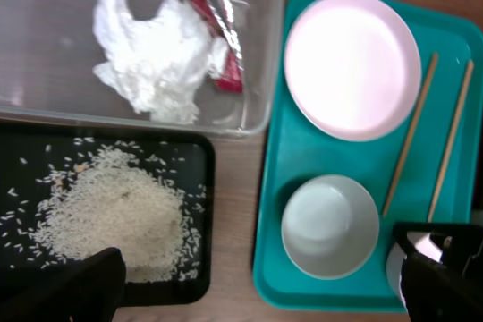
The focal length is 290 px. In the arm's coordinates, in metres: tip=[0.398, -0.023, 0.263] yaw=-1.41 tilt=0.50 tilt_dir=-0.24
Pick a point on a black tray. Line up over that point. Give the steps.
Black tray: pixel (12, 141)
Spot straight below the gripper: (218, 189)
Offset right in the picture ≈ -0.223 m
Offset up in the picture ≈ 0.055 m
Picture right, in the arm's axes = (cos(yaw), sin(yaw)) = (cos(-1.41), sin(-1.41)) = (0.160, -0.987)
Picture up, in the arm's axes = (-sin(yaw), cos(yaw)) = (0.987, 0.160)
Move = offset right × picture right + offset up × picture up = -0.223 × (0.160, -0.987) + 0.055 × (0.987, 0.160) = (0.019, 0.229) m
Goal = tip + move = (0.398, -0.023) + (0.019, 0.229) = (0.417, 0.206) m
Distance to move = √(0.019² + 0.229²) = 0.230 m
Lined up already (within 0.02 m)? 0.230 ≥ 0.02, so no
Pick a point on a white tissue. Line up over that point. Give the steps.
White tissue: pixel (163, 50)
Spot straight below the gripper: (218, 189)
Offset right in the picture ≈ -0.063 m
Offset up in the picture ≈ 0.155 m
Picture right, in the arm's axes = (cos(yaw), sin(yaw)) = (cos(-1.41), sin(-1.41)) = (0.160, -0.987)
Picture up, in the arm's axes = (-sin(yaw), cos(yaw)) = (0.987, 0.160)
Move = offset right × picture right + offset up × picture up = -0.063 × (0.160, -0.987) + 0.155 × (0.987, 0.160) = (0.143, 0.087) m
Goal = tip + move = (0.398, -0.023) + (0.143, 0.087) = (0.541, 0.064) m
Distance to move = √(0.143² + 0.087²) = 0.167 m
Lined up already (within 0.02 m)? 0.167 ≥ 0.02, so no
